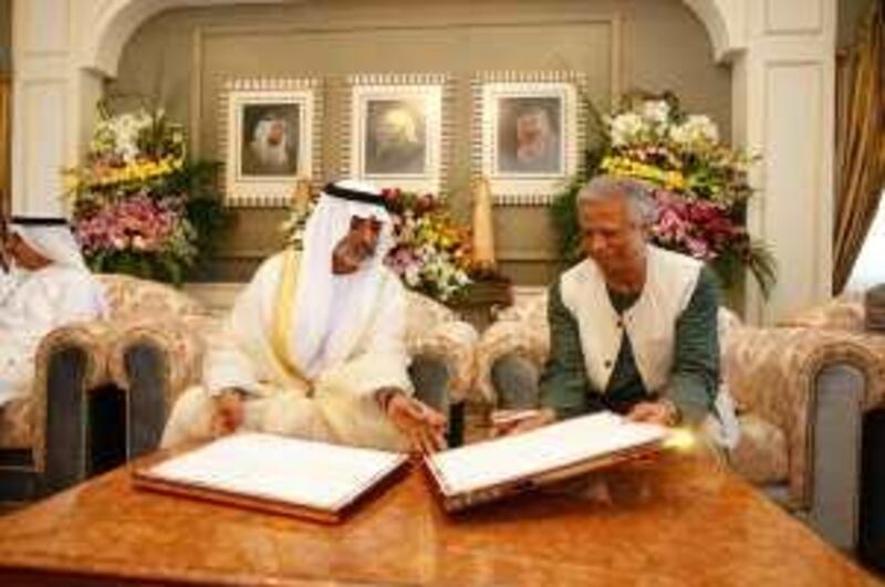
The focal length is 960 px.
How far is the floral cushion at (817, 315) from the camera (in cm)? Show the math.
Edge pixels: (778, 324), (864, 328)
Actual size ~ 37.2 cm
Size in pixels = sqrt((864 - 778)**2 + (328 - 324)**2) = 86 px
Distance = focal length * actual size / size in pixels = 960 * 37.2 / 86 = 415.3 cm
